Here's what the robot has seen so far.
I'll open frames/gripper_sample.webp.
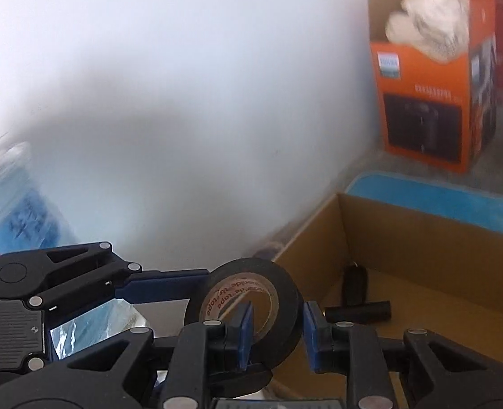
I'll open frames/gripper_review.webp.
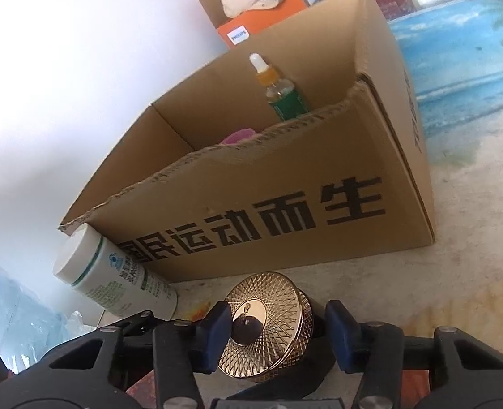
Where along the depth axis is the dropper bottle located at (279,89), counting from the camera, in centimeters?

30.4 cm

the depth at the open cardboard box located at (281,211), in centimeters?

17.3 cm

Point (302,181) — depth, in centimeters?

15.1 cm

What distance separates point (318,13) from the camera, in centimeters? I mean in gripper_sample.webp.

102.0 cm

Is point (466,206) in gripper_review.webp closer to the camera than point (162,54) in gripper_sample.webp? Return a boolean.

true

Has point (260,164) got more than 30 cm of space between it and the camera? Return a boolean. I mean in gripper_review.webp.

false

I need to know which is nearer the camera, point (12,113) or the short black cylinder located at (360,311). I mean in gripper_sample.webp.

the short black cylinder located at (360,311)

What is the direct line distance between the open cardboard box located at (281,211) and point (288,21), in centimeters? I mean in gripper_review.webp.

20.8 cm

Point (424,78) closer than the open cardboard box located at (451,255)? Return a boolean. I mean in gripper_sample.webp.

false

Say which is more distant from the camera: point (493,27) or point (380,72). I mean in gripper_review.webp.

point (493,27)

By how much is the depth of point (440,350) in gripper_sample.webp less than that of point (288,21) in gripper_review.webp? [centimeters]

20.7 cm

